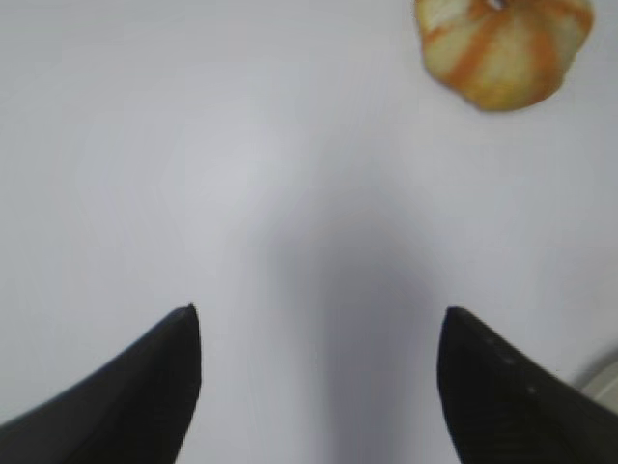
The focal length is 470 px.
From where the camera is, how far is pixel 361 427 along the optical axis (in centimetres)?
31.5

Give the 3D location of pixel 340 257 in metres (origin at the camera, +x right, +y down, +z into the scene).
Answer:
(0.021, 0.027, 0.313)

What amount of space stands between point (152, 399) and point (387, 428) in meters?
0.263

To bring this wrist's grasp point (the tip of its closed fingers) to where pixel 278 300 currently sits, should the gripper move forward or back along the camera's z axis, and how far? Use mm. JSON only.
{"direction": "forward", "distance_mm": 192}

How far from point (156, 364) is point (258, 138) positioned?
233mm

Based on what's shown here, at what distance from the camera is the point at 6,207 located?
30.6 cm

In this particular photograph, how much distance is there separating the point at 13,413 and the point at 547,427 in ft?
1.121

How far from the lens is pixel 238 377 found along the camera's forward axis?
12.29 inches

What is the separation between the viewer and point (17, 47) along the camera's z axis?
30.5 centimetres

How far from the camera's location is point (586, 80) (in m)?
0.317

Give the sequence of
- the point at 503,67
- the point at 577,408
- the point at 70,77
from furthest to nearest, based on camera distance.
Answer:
the point at 70,77 → the point at 503,67 → the point at 577,408

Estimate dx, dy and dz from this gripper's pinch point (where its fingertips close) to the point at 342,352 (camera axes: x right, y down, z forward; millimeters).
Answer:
(20, 58, 194)

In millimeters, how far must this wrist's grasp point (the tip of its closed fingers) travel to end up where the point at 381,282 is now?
200

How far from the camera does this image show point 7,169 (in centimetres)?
30.6

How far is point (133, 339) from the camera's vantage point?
0.310 m

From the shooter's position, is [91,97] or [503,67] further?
[91,97]

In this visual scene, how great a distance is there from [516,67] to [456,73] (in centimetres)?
3.4

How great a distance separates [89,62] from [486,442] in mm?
310

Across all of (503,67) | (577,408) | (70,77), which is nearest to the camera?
(577,408)

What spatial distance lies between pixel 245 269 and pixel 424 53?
0.178 m

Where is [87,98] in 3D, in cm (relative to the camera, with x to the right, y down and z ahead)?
(-14.2, -7.6, 30.7)

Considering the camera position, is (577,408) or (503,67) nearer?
(577,408)

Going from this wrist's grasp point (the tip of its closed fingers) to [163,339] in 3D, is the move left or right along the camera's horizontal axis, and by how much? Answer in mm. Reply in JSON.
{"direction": "left", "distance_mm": 32}

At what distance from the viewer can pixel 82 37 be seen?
0.306 metres

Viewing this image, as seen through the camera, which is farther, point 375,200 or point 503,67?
point 375,200

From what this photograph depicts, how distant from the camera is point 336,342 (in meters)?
0.314

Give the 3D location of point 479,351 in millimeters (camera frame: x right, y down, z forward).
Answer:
(34, 27, 95)
